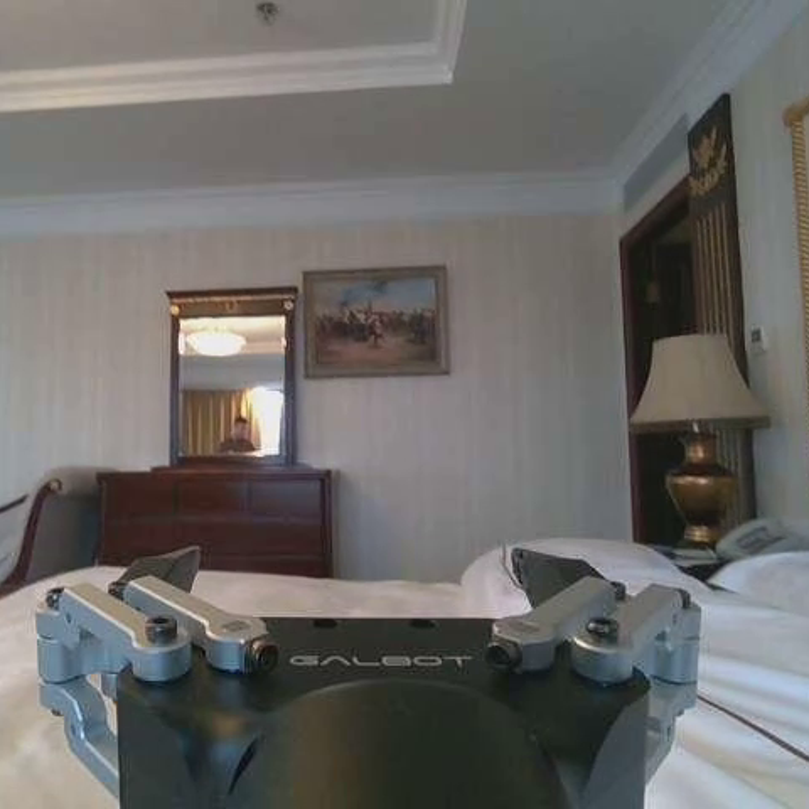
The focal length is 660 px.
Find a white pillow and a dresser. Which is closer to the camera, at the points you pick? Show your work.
White pillow: pixel (803, 582), depth ≈ 132.0 cm
Dresser: pixel (257, 518), depth ≈ 307.3 cm
Comparison: 132.0 < 307.3
Closer to the camera: white pillow
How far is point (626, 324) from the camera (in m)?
3.33
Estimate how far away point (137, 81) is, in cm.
273.9
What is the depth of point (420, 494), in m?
3.45
